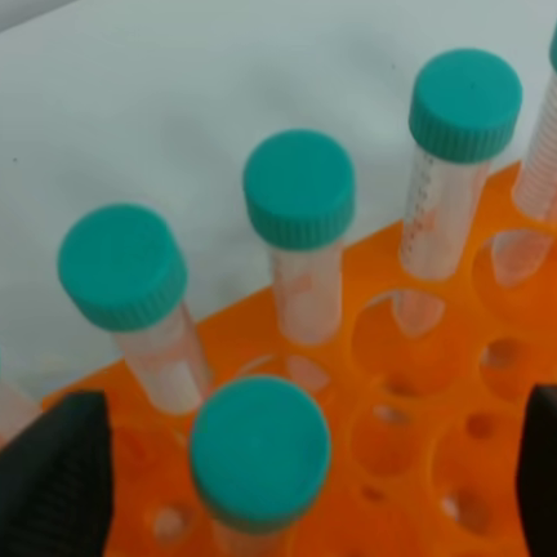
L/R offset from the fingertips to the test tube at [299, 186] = 0.3 cm to the left
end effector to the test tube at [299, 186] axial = 3.6 cm
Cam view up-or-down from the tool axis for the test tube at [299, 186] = Up
